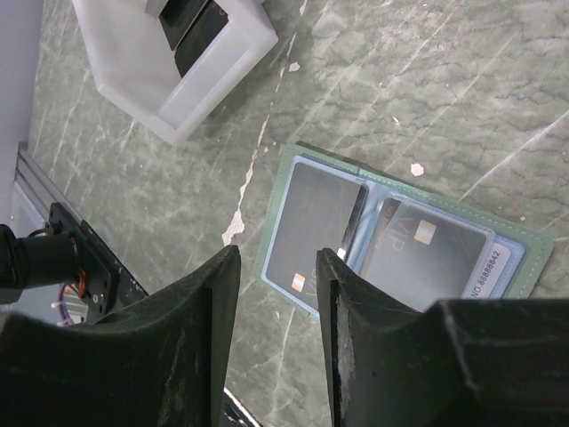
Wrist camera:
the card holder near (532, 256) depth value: 159 millimeters
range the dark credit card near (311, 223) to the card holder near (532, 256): 120 millimeters
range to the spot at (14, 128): 587 millimeters
